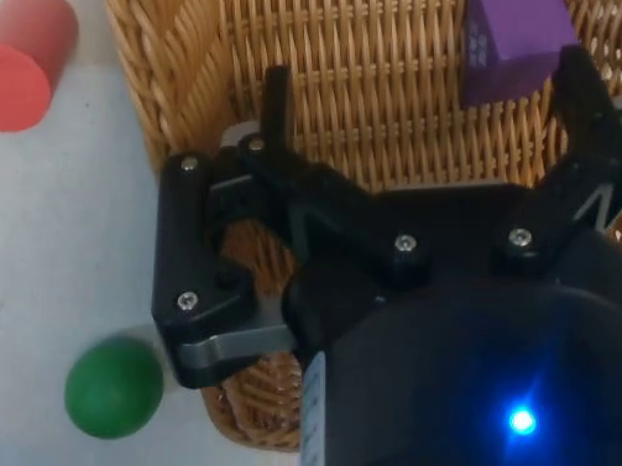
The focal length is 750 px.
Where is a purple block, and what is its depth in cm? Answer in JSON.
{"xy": [518, 26], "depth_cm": 26.2}
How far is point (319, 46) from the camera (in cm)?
28.5
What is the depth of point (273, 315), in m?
0.148
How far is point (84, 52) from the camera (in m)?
0.287
